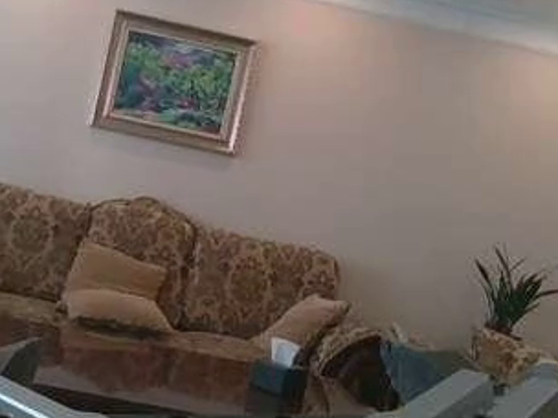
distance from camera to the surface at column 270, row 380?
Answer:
215 cm
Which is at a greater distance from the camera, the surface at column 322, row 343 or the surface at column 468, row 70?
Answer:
the surface at column 468, row 70
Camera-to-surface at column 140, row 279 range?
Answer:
344 cm
